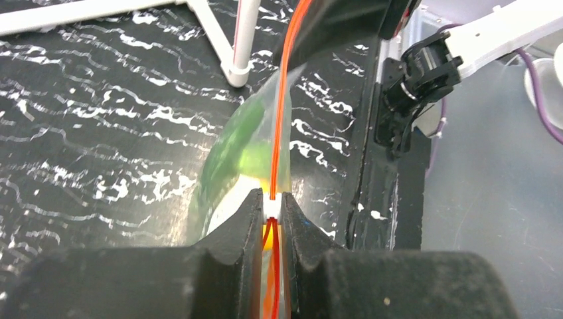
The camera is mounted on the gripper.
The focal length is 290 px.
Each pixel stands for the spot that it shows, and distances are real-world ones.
how far away is point (228, 62) from point (154, 91)
about 126 millimetres
how far away is point (368, 48) from point (429, 71)
about 200 millimetres
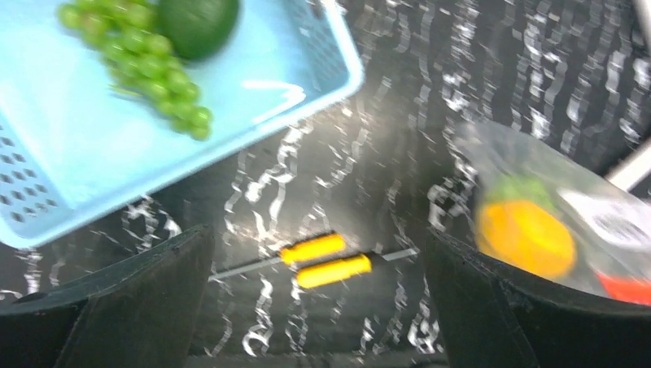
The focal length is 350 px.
how far away is point (415, 14) from point (223, 48)
about 212 millimetres
how far away is point (45, 65) from point (291, 133)
about 222 millimetres
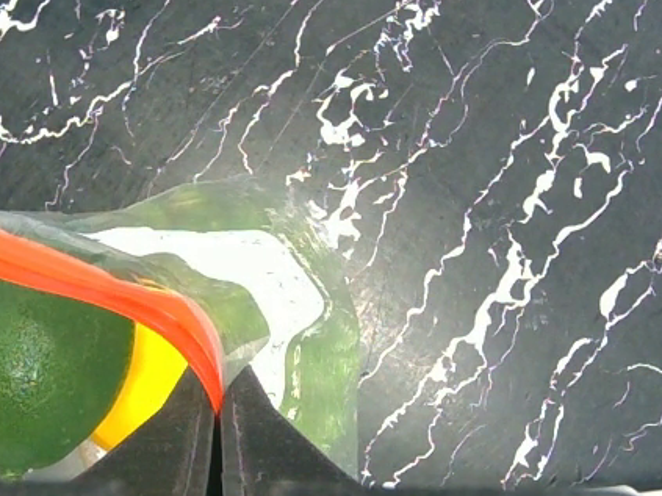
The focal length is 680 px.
how far away is point (514, 465) from point (252, 88)
about 256 millimetres
how far away is point (417, 446) from point (396, 476)
about 20 millimetres
